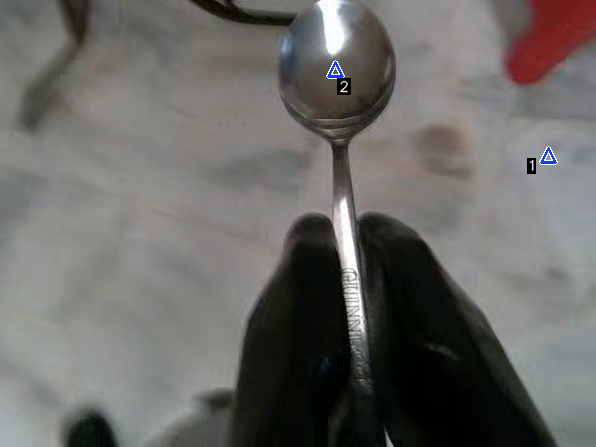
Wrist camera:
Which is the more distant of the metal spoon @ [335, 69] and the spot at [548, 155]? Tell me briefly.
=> The spot at [548, 155] is deeper.
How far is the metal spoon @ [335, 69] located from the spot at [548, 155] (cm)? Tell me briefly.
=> Around 78.7 cm.
